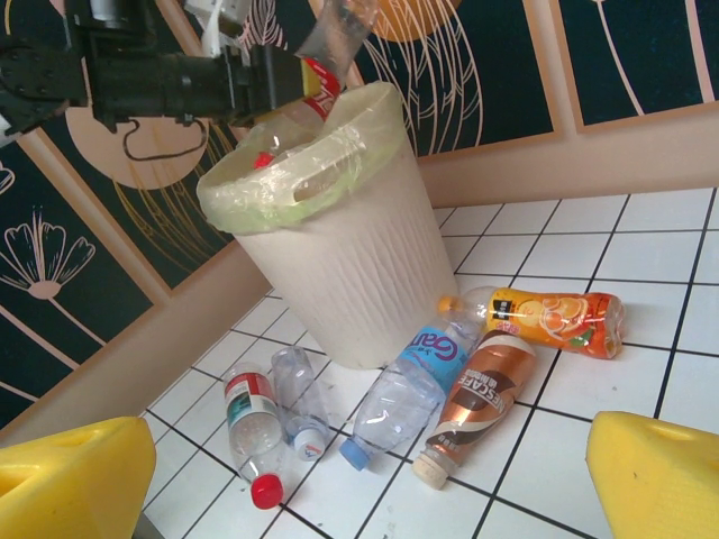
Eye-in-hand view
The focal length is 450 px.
Question: If this picture were rotated 180 degrees, would the red cap located at (267, 493) end up to the right or left of the orange bottle located at (573, 322)?
Answer: Right.

Question: If the robot shifts sideways to the camera's left, does it go away from or toward the orange bottle located at (573, 322)?
Answer: Away from.

Question: Which has less clearance from the photo's bottom edge, the red cap located at (267, 493) or the brown-labelled bottle located at (490, 382)?
Answer: The red cap.

Question: Starting a slow downward pan at the top of the picture, which would a viewer see before the other: the red cap located at (267, 493) or the orange bottle located at (573, 322)?
Answer: The orange bottle.

Question: If motion from the brown-labelled bottle located at (490, 382)'s position to the red cap located at (267, 493)'s position continued one more equal step, would it end up to the right or left of the red cap located at (267, 493)?
Answer: Left.

